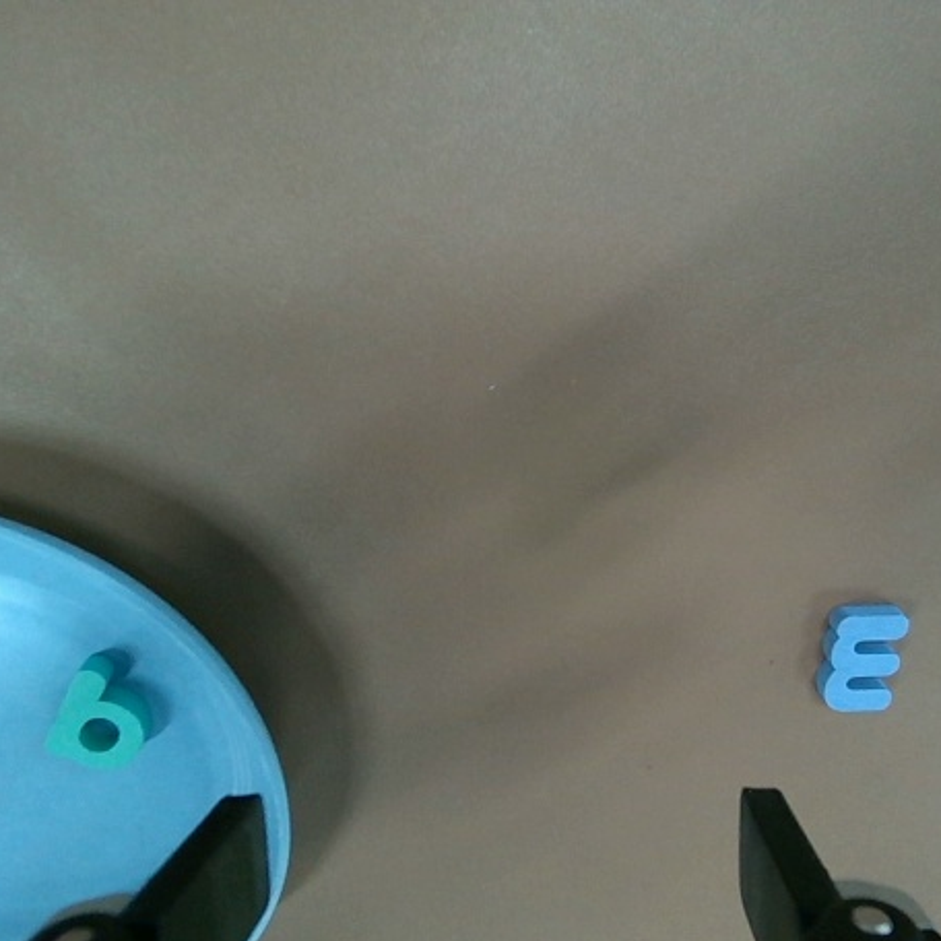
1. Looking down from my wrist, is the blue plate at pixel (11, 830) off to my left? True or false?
true
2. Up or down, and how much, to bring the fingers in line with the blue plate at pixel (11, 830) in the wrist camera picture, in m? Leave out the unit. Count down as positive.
0.048
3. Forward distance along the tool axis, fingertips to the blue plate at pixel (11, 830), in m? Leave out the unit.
0.082
